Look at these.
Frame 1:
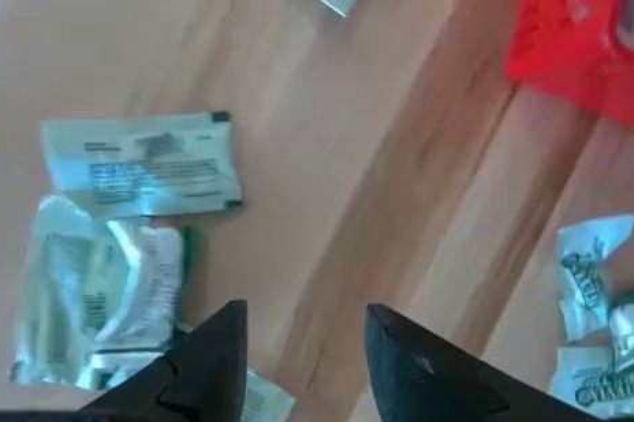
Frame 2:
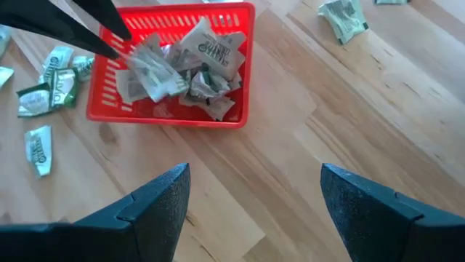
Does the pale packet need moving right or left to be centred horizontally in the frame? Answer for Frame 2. Right.
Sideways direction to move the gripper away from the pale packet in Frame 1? Left.
